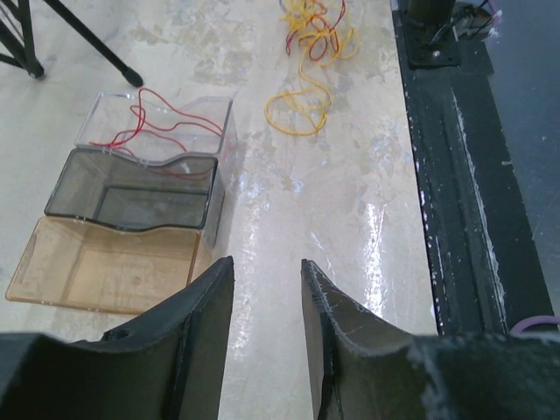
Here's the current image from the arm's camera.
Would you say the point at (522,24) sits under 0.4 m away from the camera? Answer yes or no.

No

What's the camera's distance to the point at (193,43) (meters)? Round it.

0.52

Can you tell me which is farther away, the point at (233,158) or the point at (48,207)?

point at (233,158)

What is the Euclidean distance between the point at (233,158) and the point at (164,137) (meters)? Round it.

0.10

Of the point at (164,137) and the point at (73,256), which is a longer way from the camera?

point at (164,137)

